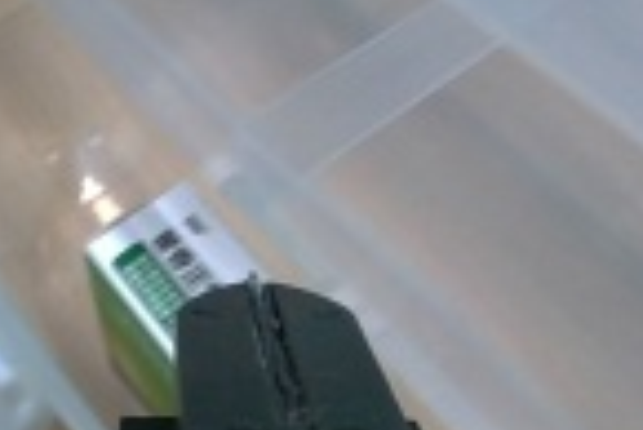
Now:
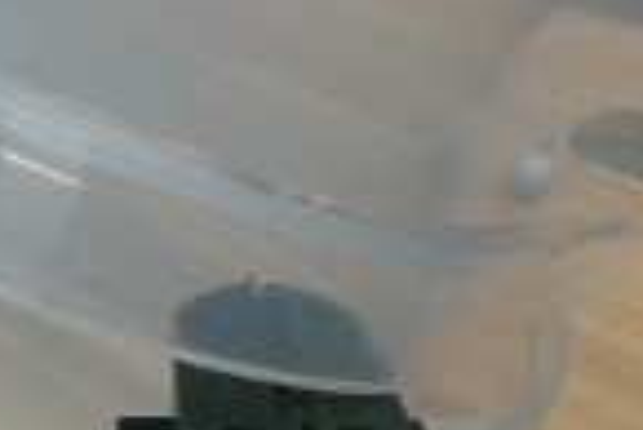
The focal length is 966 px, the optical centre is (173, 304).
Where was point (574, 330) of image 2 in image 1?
out of view
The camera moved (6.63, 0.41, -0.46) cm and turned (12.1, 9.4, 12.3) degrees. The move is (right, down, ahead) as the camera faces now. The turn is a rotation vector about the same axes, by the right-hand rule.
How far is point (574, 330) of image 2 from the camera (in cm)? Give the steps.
In image 1: out of view, so can't triangulate
Estimated depth ≈ 32.8 cm
